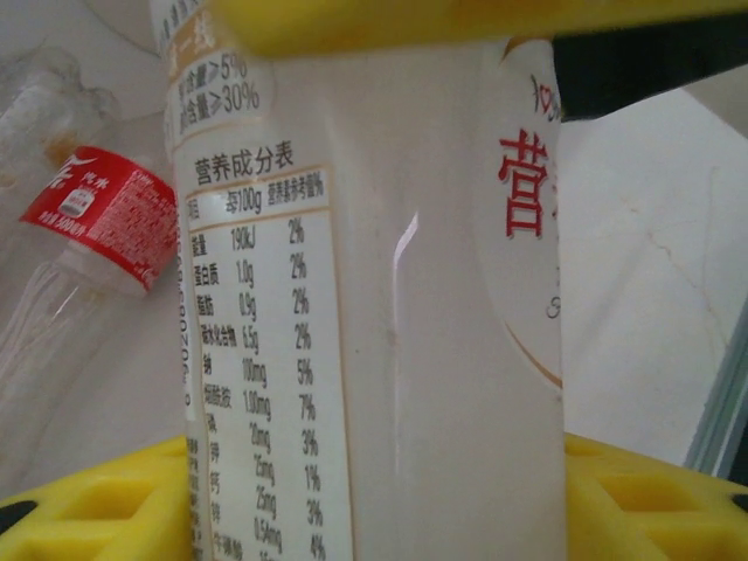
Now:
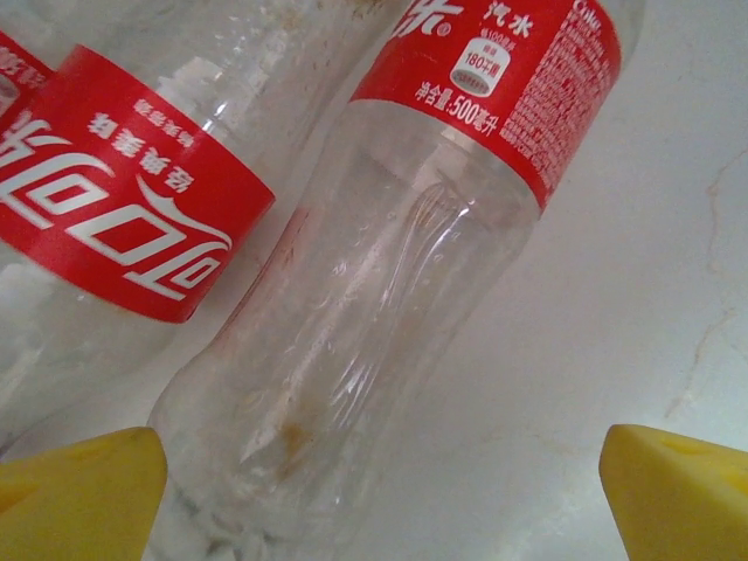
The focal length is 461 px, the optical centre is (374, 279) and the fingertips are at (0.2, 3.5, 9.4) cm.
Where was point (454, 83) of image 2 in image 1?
[59, 211]
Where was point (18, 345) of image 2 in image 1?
out of view
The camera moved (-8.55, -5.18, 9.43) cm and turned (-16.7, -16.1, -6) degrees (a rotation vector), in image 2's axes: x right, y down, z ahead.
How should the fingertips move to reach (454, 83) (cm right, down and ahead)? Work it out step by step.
In image 1: (59, 211)
Lens distortion: small
Without the rotation = (59, 211) rotated by (16.7, 16.1, 6) degrees = (218, 57)
Shift in x = 218 - 454 = -236 px
Pixels from centre = 218 - 374 = -156 px
Depth = (focal length * move right - pixels from centre * move ahead) / shift = (461 * (-8.55) - (-156) * 9.43) / (-236) = (-3941.55 - (-1471.08)) / (-236) = -2470.47 / (-236) = 10.5 cm
Right of the camera = (x - centre x) * depth / focal length = (454 - 374) * 10.5 / 461 = 1.8 cm
Down from the camera = (y - centre y) * depth / focal length = (83 - 279) * 10.5 / 461 = -4.5 cm
From the fingertips = (right, down, depth) - fingertips = (1.8, -4.5, 10.5) - (0.2, 3.5, 9.4) = (1.6, -8.0, 1.1) cm
Between the fingers? no
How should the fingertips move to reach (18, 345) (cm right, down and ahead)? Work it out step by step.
In image 1: out of view, so can't triangulate
Estimated depth: about 11.2 cm
Right of the camera: about -8.8 cm
Down from the camera: about 1.6 cm
From the fingertips = (right, down, depth) - fingertips = (-8.8, 1.6, 11.2) - (0.2, 3.5, 9.4) = (-9.0, -1.9, 1.8) cm
Between the fingers? no
